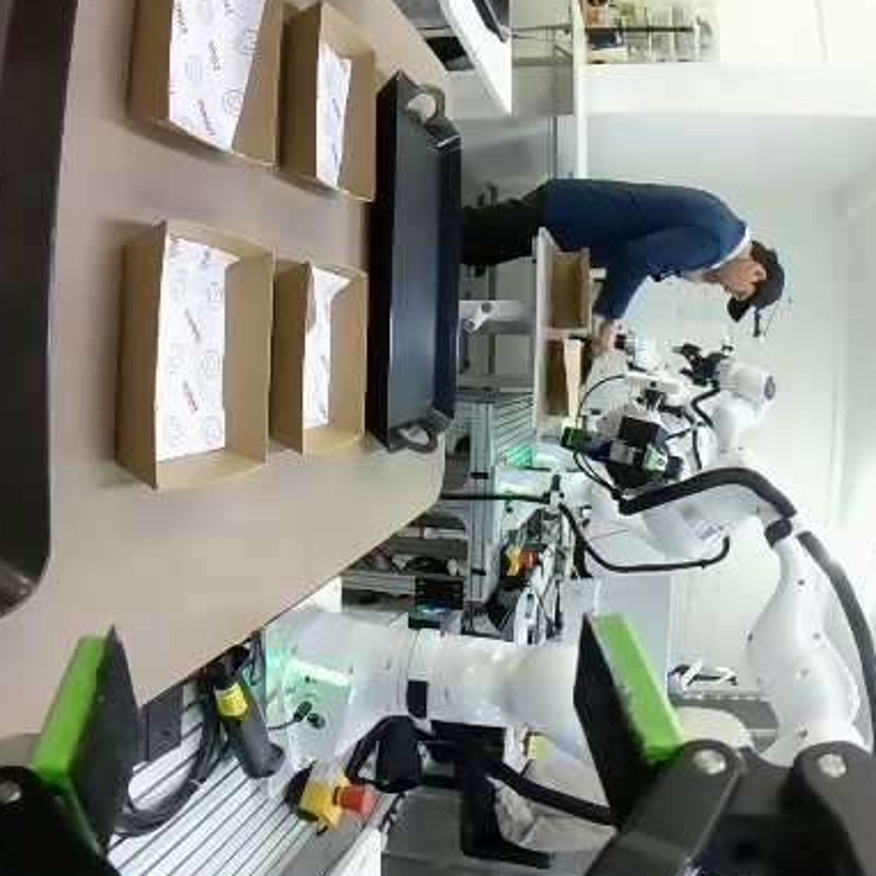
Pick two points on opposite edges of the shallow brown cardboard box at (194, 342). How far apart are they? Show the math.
Actual span: about 15.6 cm
Edge pixels: (190, 486), (199, 224)
Span in pixels = sqrt((199 - 190)^2 + (486 - 224)^2) = 262 px
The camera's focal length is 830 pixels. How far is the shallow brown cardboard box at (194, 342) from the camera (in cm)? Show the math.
Distance from the camera = focal length * actual span / span in pixels = 830 * 15.6 / 262 = 49.4 cm
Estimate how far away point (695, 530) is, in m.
0.961
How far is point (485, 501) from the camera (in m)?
2.432
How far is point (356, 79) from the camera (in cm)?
74.1
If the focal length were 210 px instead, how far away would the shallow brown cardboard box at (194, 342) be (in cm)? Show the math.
Distance from the camera = focal length * actual span / span in pixels = 210 * 15.6 / 262 = 12.5 cm
